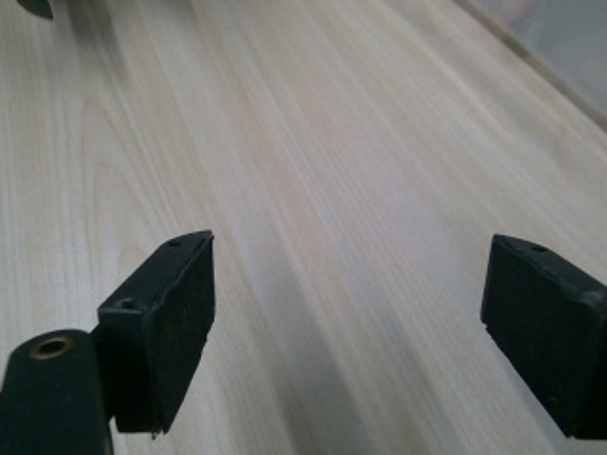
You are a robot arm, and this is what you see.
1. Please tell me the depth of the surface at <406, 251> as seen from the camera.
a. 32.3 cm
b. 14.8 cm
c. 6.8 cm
b
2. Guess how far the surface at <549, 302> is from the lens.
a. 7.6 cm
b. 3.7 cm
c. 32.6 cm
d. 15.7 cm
a
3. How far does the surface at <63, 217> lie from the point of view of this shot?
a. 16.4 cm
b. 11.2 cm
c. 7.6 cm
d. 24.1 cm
a
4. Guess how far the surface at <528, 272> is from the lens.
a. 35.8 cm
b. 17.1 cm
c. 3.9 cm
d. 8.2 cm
d
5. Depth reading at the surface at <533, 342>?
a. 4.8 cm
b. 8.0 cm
b
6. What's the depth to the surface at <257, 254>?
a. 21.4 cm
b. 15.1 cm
b
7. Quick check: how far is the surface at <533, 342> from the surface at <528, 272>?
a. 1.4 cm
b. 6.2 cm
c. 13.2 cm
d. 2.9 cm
a
